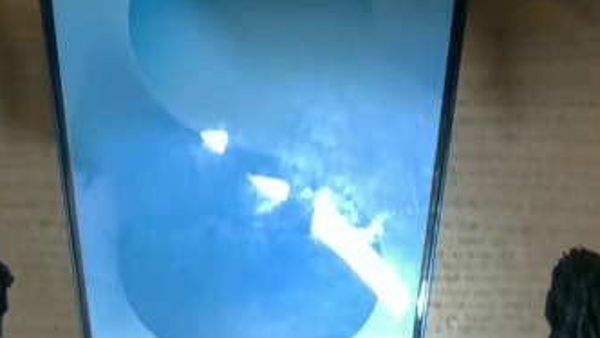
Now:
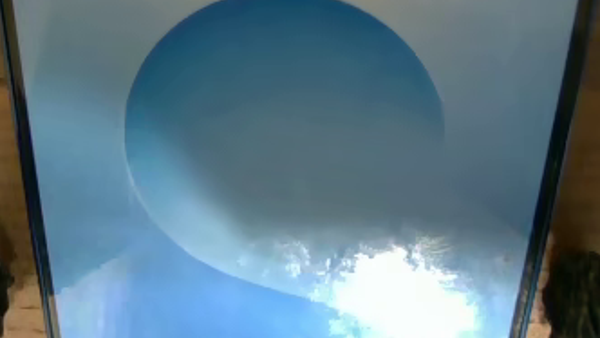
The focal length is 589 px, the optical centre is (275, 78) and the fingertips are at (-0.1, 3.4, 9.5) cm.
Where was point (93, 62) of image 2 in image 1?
out of view
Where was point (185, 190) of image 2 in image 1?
[177, 67]
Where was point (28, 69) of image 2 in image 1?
out of view
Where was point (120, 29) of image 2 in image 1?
out of view
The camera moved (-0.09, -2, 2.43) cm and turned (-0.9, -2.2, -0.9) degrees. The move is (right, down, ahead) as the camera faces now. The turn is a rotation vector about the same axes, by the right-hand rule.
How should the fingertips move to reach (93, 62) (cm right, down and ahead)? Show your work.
In image 1: out of view, so can't triangulate
Depth ≈ 7.8 cm
Right of the camera = (x - centre x) × depth / focal length = (93 - 275) × 7.8 / 589 = -2.4 cm
Down from the camera = (y - centre y) × depth / focal length = (62 - 78) × 7.8 / 589 = -0.2 cm
From the fingertips = (right, down, depth) - fingertips = (-2.4, -0.2, 7.8) - (-0.1, 3.4, 9.5) = (-2.3, -3.6, -1.7) cm
Between the fingers? no
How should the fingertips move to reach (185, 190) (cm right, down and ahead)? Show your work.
In image 1: (177, 67)
Lens distortion: small
Corrected for the turn = (177, 67) rotated by (0.9, 2.2, 0.9) degrees = (200, 56)
Shift in y = 56 - 190 = -134 px
Pixels from centre = 56 - 78 = -22 px
Depth = (focal length × move down - pixels from centre × move ahead) / shift = (589 × (-2) - (-22) × 2.43) / (-134) = (-1178 - (-53.46)) / (-134) = -1124.54 / (-134) = 8.4 cm
Right of the camera = (x - centre x) × depth / focal length = (185 - 275) × 8.4 / 589 = -1.3 cm
Down from the camera = (y - centre y) × depth / focal length = (190 - 78) × 8.4 / 589 = 1.6 cm
From the fingertips = (right, down, depth) - fingertips = (-1.3, 1.6, 8.4) - (-0.1, 3.4, 9.5) = (-1.2, -1.8, -1.1) cm
Between the fingers? no
